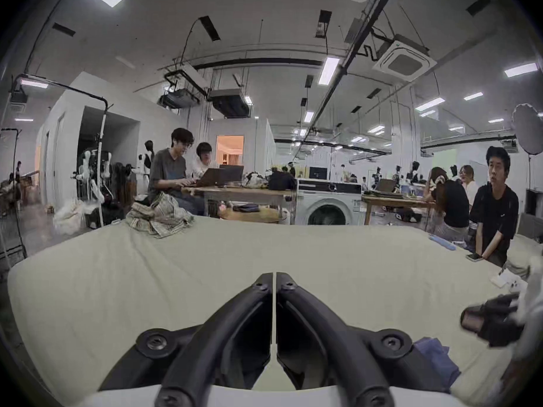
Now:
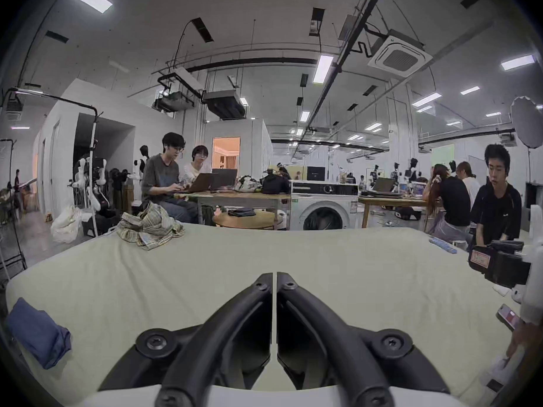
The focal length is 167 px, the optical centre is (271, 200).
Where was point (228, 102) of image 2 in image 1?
[233, 101]
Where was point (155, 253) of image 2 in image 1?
[168, 242]
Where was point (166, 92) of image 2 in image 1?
[171, 88]
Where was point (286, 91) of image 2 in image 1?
[291, 92]
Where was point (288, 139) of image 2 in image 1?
[291, 139]
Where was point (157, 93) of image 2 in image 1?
[163, 89]
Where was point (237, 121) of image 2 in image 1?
[241, 120]
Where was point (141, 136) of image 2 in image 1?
[145, 131]
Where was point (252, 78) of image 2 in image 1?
[258, 78]
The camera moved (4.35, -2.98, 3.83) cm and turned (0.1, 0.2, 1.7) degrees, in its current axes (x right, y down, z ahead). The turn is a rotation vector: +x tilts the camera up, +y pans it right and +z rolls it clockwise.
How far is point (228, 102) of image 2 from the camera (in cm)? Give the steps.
Same point in image 1: (233, 101)
Lens distortion: too large to triangulate
Depth by eye ≈ 454.6 cm
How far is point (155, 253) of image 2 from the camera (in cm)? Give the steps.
Same point in image 1: (168, 242)
Lens distortion: too large to triangulate
Depth by eye ≈ 53.1 cm
